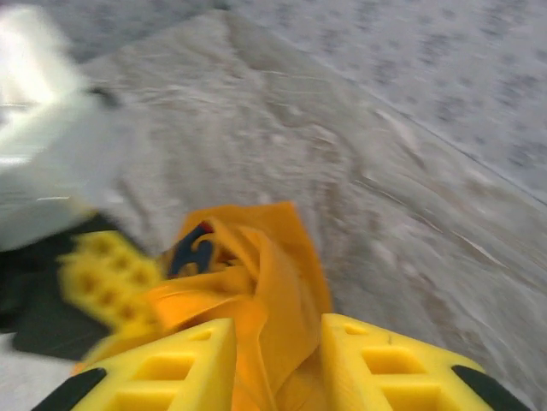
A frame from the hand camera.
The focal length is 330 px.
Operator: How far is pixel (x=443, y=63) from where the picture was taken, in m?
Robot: I'd say 0.448m.
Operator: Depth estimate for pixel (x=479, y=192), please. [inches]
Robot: Somewhere near 17.2in.
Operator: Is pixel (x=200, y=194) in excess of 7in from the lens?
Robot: Yes
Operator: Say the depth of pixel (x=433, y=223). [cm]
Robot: I'd say 40.8cm.
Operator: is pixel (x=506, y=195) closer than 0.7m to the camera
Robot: Yes
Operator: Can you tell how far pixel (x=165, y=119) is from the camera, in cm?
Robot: 50.4cm, roughly.
